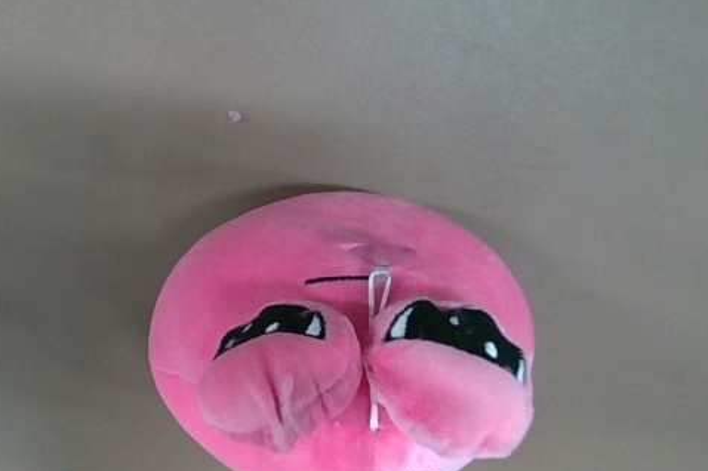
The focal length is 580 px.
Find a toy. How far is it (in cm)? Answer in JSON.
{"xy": [342, 353], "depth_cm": 18.3}
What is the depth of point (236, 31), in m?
0.305
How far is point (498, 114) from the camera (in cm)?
30.6
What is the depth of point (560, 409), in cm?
36.3
